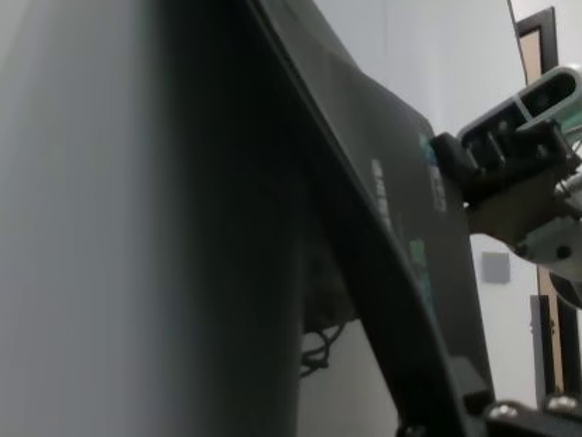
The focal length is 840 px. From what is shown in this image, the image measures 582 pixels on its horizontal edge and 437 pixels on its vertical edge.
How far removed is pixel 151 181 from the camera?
0.201 m

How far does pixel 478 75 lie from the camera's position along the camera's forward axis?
852 mm

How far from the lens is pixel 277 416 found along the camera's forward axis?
27.0cm

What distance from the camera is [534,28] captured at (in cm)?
255.6

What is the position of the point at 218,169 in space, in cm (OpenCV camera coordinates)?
(-2.0, -1.4, 23.8)

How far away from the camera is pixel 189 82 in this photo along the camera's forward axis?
223mm

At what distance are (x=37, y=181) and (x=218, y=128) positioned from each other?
3.37 inches

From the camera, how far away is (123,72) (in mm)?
191

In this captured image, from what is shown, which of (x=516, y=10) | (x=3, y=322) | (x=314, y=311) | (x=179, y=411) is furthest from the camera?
(x=516, y=10)

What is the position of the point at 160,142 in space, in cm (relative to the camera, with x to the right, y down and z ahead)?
(-3.2, -1.9, 20.8)

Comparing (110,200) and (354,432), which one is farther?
(354,432)

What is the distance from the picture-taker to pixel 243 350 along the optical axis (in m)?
0.248

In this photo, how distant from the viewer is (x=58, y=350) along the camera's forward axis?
16.3 cm

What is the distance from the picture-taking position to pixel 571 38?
2453mm

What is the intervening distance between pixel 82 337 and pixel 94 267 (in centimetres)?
1.5

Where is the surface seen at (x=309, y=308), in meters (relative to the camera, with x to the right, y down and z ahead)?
(0.007, 0.033, 0.307)

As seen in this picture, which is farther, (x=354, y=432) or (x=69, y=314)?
(x=354, y=432)

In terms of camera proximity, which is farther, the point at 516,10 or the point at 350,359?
the point at 516,10

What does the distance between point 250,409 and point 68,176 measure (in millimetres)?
109

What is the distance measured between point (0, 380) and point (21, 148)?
43 millimetres

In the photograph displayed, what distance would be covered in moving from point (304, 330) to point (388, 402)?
12.7 cm

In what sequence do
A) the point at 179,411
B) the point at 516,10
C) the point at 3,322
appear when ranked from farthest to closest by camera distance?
the point at 516,10
the point at 179,411
the point at 3,322

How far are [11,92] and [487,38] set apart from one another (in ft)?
2.818
